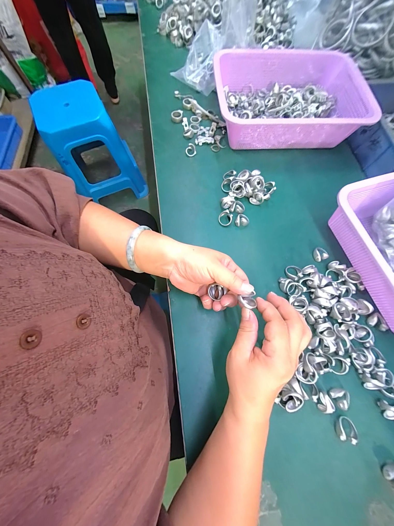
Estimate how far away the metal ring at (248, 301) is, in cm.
22.2
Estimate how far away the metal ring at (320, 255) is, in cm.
31.9
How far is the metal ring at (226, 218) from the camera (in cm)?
33.6
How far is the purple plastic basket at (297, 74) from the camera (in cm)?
39.6
